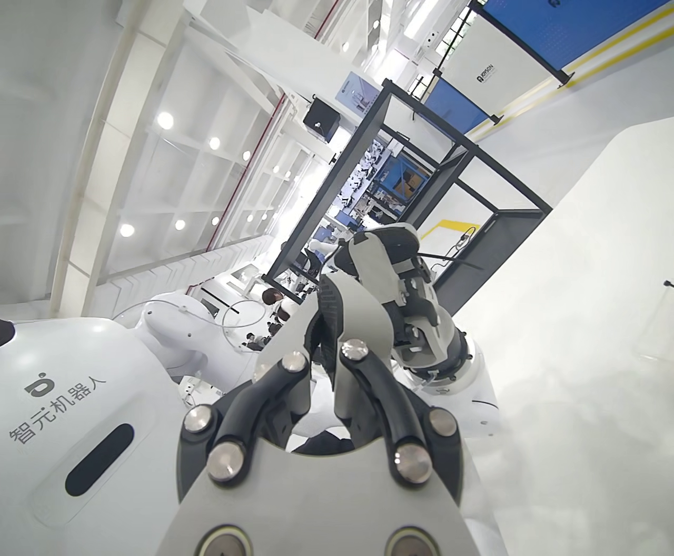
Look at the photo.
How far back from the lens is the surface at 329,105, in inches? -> 129 inches
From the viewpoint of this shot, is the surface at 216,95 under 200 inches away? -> yep
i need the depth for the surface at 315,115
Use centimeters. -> 319 centimeters
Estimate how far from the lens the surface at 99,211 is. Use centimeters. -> 237 centimeters
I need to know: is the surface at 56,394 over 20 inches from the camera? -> nope
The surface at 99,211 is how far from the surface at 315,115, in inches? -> 103 inches
